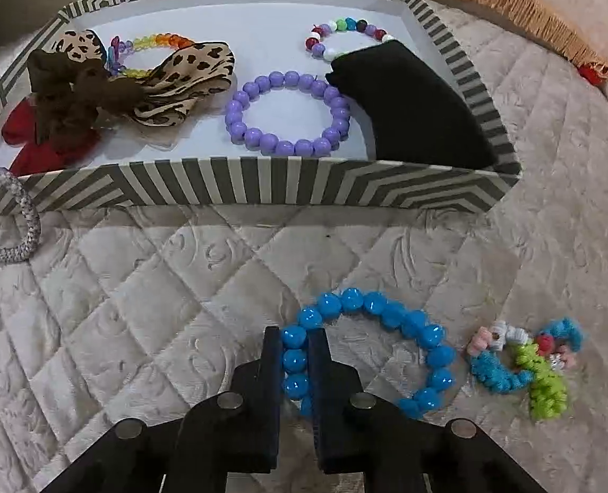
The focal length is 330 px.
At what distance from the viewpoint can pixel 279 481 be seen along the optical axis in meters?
0.097

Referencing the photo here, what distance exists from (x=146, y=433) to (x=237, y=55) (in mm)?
218

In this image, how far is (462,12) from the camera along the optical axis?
0.285 m

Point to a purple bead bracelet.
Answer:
(292, 111)

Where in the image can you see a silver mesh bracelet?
(0, 222)

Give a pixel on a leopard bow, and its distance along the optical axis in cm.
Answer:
(170,79), 15.9 cm

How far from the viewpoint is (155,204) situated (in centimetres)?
14.2

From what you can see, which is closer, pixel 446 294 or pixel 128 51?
pixel 446 294

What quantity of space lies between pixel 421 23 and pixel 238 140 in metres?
0.188

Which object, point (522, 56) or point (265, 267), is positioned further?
point (522, 56)

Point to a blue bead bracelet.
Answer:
[409,323]

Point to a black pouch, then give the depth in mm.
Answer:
[419,111], 132 mm

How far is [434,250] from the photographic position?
14.6cm

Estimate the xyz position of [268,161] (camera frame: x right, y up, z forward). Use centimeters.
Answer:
(-1.2, 3.1, 11.5)

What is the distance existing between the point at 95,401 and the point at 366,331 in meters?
0.117

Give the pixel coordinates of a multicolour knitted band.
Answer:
(525, 366)

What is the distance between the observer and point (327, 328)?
127 millimetres

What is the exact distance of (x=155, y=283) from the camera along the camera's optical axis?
129 millimetres

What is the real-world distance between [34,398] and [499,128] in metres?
0.260

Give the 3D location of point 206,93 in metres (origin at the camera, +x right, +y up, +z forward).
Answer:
(-0.051, 0.083, 0.157)

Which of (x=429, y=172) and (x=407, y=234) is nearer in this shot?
(x=429, y=172)

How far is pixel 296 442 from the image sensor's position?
0.344 feet

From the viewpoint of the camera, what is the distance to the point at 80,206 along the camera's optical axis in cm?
13.5
